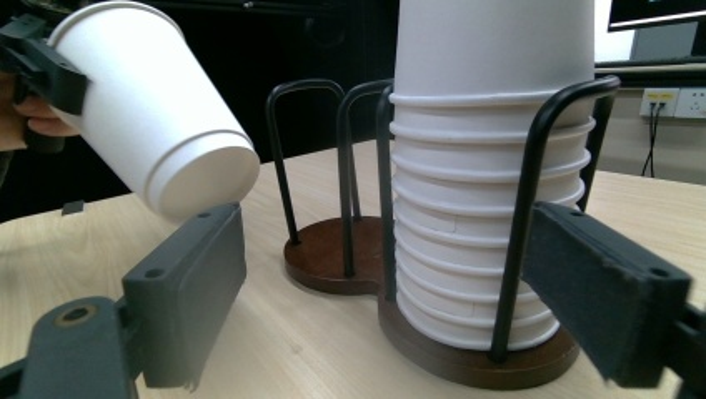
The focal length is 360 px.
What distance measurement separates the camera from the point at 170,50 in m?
0.197

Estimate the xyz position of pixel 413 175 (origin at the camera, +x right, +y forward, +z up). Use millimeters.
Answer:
(27, 159, 10)

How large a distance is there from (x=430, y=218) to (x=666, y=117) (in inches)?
56.29

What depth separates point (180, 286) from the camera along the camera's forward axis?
0.211 ft

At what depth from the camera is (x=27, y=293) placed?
26.2cm

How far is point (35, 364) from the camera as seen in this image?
5.0 centimetres

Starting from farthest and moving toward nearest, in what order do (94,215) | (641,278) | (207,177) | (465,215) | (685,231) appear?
1. (94,215)
2. (685,231)
3. (207,177)
4. (465,215)
5. (641,278)

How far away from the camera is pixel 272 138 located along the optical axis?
25.5cm

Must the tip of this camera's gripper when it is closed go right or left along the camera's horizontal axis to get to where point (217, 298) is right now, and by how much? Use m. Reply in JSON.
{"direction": "left", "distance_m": 0.039}

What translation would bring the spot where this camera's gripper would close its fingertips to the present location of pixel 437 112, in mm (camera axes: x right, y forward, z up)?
(24, 26, 40)

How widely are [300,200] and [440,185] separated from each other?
281 mm

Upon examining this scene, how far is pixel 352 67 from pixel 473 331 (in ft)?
4.698

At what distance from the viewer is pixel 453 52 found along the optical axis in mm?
129

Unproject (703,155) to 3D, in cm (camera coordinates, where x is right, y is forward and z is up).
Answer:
(111.6, 114.4, 13.9)

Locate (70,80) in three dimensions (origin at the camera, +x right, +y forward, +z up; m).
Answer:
(-0.137, 0.175, 0.058)

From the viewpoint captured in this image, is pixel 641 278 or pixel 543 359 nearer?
pixel 641 278

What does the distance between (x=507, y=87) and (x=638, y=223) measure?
10.64 inches

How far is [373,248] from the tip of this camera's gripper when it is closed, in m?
0.157

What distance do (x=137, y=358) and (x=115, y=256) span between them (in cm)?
29.5

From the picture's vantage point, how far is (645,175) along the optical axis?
4.111ft

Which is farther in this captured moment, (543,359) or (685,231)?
(685,231)

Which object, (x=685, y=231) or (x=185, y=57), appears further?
(x=685, y=231)

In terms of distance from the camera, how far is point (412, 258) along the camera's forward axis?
0.173 metres

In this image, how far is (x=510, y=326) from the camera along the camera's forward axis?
153 millimetres

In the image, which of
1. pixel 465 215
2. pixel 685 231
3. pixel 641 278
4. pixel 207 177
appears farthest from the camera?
pixel 685 231

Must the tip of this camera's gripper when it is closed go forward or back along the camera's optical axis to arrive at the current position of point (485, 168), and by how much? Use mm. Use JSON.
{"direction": "forward", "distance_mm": 24}

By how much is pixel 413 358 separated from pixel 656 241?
0.231 metres
